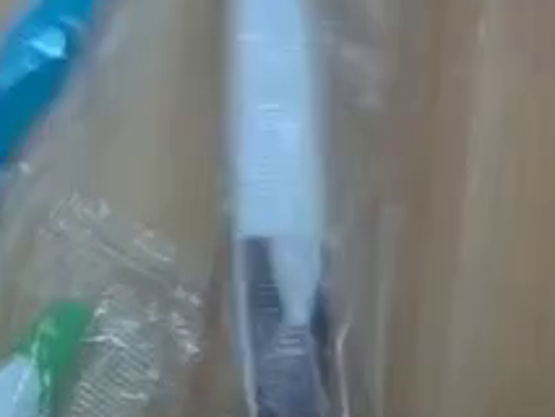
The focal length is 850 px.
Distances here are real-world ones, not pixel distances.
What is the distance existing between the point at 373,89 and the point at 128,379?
47 mm

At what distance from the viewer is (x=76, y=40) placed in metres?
0.11

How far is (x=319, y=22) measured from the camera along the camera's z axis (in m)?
0.11

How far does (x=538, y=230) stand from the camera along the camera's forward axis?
0.11 metres

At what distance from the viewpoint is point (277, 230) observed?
0.10m

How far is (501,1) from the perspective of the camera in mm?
122

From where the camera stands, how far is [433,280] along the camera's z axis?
0.10 m

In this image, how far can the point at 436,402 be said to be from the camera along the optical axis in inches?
3.96

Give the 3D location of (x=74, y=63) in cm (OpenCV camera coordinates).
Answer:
(-2.7, -1.9, 11.1)

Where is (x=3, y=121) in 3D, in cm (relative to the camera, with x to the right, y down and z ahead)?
(-3.5, -1.1, 10.7)

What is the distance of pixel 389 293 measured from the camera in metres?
0.10

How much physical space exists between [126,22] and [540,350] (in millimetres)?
68

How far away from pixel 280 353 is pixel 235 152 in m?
0.03

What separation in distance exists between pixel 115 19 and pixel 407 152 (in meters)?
0.04

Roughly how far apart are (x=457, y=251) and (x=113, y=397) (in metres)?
0.04

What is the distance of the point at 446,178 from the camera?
0.11 metres

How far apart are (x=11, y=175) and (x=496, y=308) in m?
0.06

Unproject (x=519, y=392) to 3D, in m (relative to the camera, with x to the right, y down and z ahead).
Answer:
(0.030, 0.023, 0.104)
